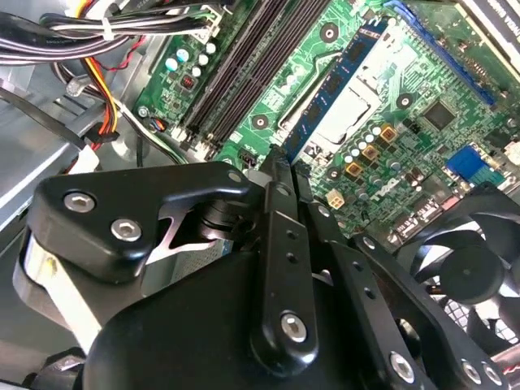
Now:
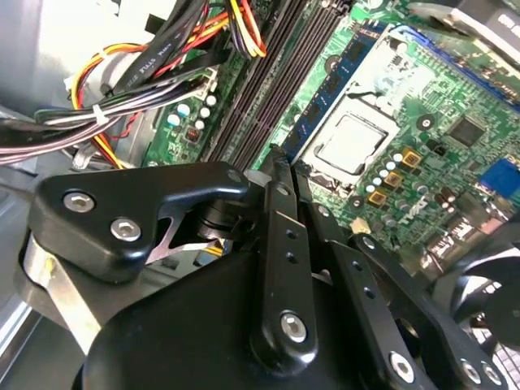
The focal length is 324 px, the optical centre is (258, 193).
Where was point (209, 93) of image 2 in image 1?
[210, 40]
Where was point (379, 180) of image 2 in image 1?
[357, 152]
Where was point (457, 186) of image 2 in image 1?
[426, 168]
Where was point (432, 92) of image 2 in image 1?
[413, 72]
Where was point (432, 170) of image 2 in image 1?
[406, 149]
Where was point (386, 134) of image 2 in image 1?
[368, 107]
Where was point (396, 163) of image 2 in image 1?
[375, 137]
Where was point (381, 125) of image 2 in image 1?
[365, 97]
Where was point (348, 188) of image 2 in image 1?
[328, 157]
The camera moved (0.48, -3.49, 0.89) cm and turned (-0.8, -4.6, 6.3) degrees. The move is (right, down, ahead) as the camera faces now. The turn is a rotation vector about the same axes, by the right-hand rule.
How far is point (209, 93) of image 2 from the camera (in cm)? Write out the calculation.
Match in image 1: (210, 40)
Lens distortion: small
With the camera's turn undone = (210, 40) rotated by (0.8, 4.6, -6.3) degrees = (219, 41)
Shift in y = 41 - 93 = -52 px
Pixels from centre = 41 - 193 = -152 px
Depth = (focal length * move down - pixels from centre * move ahead) / shift = (324 * (-3.49) - (-152) * 0.89) / (-52) = (-1130.76 - (-135.28)) / (-52) = -995.48 / (-52) = 19.1 cm
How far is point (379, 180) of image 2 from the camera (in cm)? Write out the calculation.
Match in image 1: (357, 152)
Lens distortion: small
With the camera's turn undone = (357, 152) rotated by (0.8, 4.6, -6.3) degrees = (381, 134)
Shift in y = 134 - 180 = -46 px
Pixels from centre = 134 - 193 = -59 px
Depth = (focal length * move down - pixels from centre * move ahead) / shift = (324 * (-3.49) - (-59) * 0.89) / (-46) = (-1130.76 - (-52.51)) / (-46) = -1078.25 / (-46) = 23.4 cm
